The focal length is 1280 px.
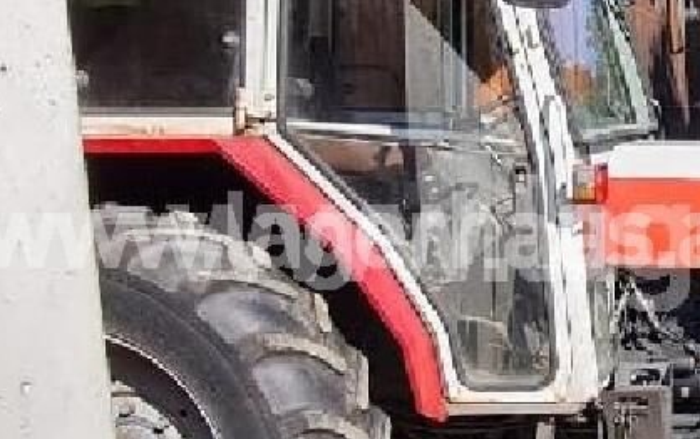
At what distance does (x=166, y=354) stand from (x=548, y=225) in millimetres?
1122

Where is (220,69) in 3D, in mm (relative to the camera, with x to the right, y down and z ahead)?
(-376, -434, 3730)

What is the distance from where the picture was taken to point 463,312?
3.72 metres

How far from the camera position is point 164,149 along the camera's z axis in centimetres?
377

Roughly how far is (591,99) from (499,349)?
795 millimetres

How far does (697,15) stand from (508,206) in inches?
85.7

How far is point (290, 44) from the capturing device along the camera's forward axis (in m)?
3.68

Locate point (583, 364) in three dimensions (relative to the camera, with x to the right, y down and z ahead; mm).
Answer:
(667, 413, 3639)

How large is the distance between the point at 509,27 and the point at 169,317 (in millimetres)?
1229

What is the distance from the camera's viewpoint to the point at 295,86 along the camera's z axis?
3691 millimetres

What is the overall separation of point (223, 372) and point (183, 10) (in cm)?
107

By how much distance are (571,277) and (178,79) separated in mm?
1277

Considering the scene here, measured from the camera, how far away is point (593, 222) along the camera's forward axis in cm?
375

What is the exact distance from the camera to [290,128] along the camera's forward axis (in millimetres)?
3689

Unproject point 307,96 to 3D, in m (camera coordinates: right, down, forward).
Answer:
(-0.12, -0.35, 3.70)

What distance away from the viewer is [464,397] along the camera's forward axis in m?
3.72

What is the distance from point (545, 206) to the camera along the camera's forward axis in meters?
3.56

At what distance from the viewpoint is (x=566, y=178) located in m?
3.55
